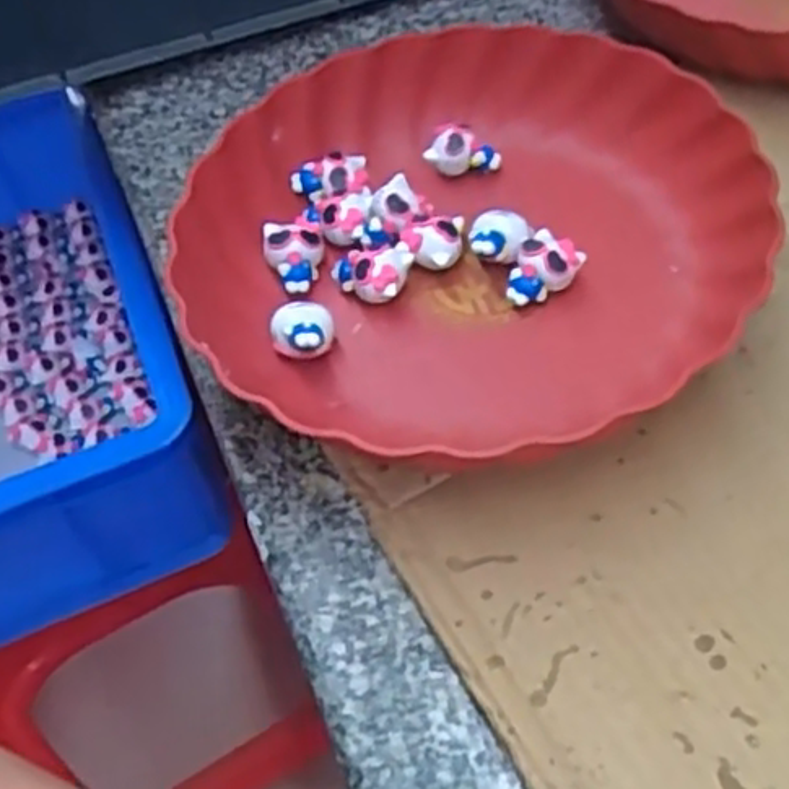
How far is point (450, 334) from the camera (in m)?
0.398
